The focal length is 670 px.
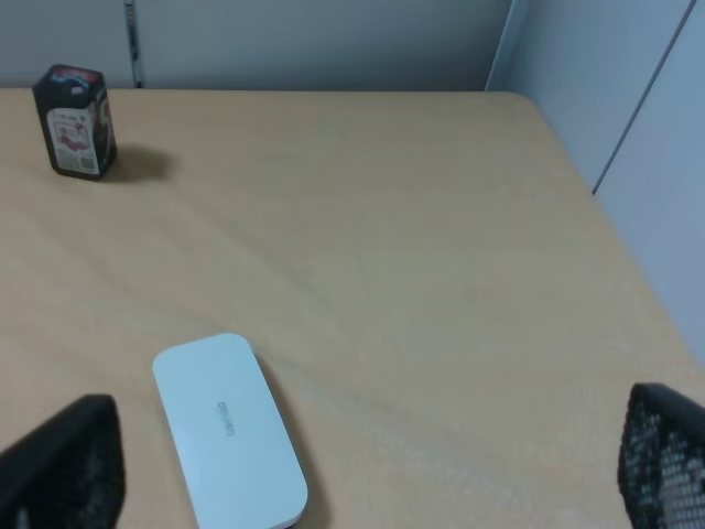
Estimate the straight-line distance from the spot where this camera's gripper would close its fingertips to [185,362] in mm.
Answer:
303

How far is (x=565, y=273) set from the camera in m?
0.538

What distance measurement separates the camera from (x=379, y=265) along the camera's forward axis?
0.521 meters

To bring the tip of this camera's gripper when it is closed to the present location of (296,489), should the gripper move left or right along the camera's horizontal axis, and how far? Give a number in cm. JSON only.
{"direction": "left", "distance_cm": 3.3}

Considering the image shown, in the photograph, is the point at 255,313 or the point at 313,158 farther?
the point at 313,158

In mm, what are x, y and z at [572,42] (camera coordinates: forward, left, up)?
(640, -205, 210)

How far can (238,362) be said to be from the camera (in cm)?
40.7

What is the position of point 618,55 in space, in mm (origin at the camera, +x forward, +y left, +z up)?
(568, -221, 176)

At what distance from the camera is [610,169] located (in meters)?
0.586

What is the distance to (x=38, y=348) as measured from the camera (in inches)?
17.04

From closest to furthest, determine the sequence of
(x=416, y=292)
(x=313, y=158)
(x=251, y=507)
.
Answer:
(x=251, y=507)
(x=416, y=292)
(x=313, y=158)

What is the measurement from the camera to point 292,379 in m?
0.438

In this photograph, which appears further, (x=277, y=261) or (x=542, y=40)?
(x=542, y=40)

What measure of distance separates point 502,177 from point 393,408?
27.4cm

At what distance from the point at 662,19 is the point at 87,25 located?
0.499 m

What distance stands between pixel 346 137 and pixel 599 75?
23.1 cm

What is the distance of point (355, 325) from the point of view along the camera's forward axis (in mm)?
476

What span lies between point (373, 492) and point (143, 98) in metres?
0.430

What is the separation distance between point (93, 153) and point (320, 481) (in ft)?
1.026

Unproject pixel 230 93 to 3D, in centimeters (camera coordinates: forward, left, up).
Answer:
(65.7, 12.1, 16.8)

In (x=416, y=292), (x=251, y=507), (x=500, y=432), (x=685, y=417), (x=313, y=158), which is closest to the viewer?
(x=685, y=417)

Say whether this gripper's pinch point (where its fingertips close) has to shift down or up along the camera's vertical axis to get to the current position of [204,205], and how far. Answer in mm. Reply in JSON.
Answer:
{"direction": "up", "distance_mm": 78}

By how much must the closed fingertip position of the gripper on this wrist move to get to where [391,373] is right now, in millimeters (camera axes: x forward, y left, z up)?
(331, -22, -43)

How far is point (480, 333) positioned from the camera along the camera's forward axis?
0.485 meters

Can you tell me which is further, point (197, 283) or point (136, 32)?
point (136, 32)

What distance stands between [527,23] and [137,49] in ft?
1.322

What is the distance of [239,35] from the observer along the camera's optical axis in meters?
0.672
